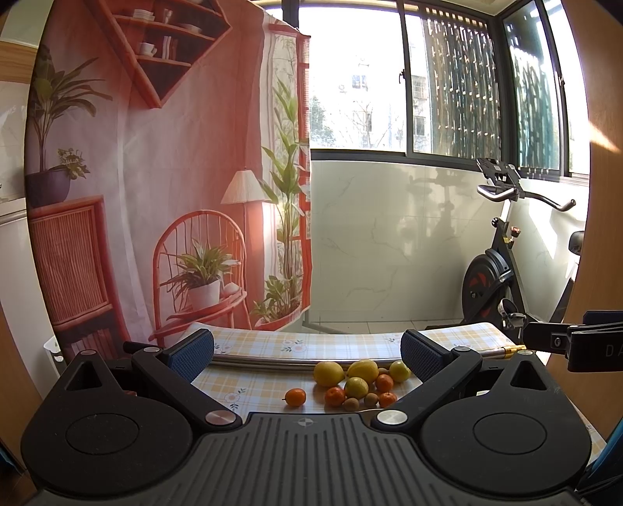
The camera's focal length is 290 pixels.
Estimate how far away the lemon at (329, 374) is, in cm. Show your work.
True span ≈ 6.1 cm
Edges: (313, 374), (344, 374)
Span in the image = 344 - 313 = 31 px
Depth = focal length × true span / span in the image = 290 × 6.1 / 31 = 57.1 cm
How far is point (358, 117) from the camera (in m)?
1.560
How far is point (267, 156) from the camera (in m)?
1.118
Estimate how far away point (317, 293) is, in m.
1.722
